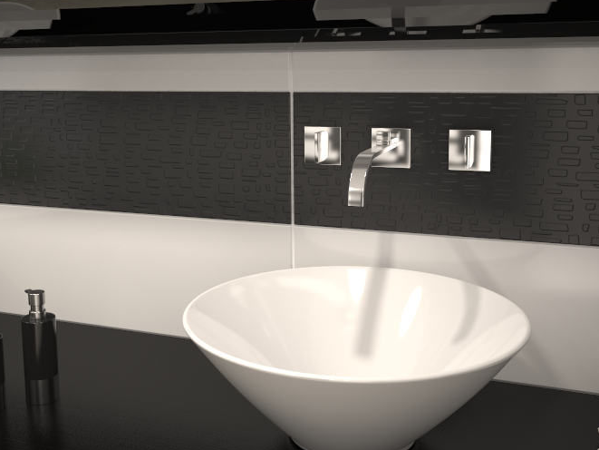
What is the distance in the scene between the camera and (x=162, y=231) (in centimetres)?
180

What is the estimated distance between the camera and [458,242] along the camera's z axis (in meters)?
1.58

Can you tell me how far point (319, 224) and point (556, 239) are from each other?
459 millimetres

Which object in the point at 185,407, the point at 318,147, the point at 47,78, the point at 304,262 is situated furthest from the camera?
the point at 47,78

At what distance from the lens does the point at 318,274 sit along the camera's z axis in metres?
1.60

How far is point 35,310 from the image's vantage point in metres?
1.47

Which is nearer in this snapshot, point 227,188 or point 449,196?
point 449,196

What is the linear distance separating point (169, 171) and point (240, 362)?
2.40 ft

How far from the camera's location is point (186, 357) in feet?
5.63

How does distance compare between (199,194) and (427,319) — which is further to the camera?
(199,194)

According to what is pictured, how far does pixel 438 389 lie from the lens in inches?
44.0

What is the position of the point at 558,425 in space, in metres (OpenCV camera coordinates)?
(0.44, 0.34, 1.43)

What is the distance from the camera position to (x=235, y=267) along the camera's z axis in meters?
1.75

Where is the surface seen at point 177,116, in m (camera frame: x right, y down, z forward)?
(-0.27, -0.24, 1.73)

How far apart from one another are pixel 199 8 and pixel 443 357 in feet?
2.49

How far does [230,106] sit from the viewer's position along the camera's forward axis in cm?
168

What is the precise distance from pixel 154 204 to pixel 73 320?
1.25 feet

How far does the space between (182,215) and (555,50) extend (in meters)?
0.84

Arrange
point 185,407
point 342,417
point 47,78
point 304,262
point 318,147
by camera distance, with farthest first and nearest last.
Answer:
point 47,78 > point 304,262 > point 318,147 > point 185,407 > point 342,417

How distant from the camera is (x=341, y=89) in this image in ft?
5.23

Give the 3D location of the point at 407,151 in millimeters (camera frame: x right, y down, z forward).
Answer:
(208, -144, 1567)

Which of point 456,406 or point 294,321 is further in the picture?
point 294,321

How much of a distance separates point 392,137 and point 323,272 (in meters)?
0.30
